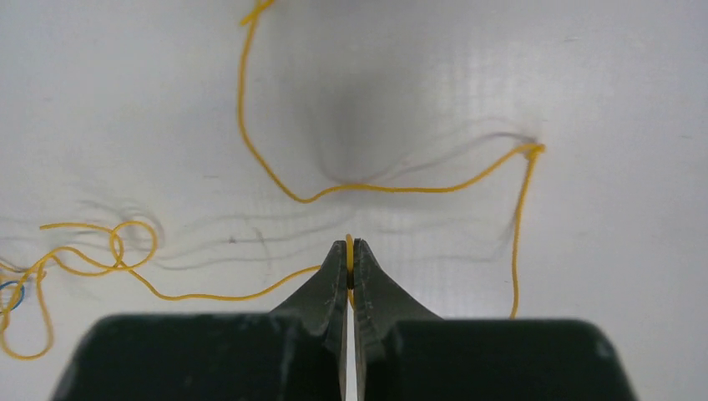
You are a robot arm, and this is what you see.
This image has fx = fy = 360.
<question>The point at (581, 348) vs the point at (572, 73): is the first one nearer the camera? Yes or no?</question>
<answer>Yes</answer>
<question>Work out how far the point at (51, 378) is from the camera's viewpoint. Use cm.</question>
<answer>Relative to the camera, the point at (51, 378) sits at a depth of 25.9 cm.</answer>
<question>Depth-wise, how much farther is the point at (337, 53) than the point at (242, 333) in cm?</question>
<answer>Behind the point at (242, 333), at a greater camera distance, sits the point at (337, 53), by 12.2 cm.</answer>
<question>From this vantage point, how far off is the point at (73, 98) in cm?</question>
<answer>The camera is separated from the point at (73, 98) by 17.6 cm.</answer>
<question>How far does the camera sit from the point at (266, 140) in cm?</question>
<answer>Relative to the camera, the point at (266, 140) sits at a depth of 17.2 cm.</answer>
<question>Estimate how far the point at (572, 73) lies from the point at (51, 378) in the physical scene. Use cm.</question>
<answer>The vector from the point at (51, 378) to the point at (572, 73) has a length of 37.4 cm.</answer>
